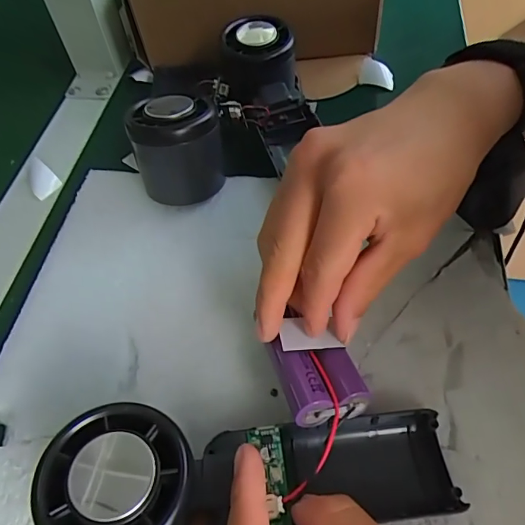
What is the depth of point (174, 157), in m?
0.268
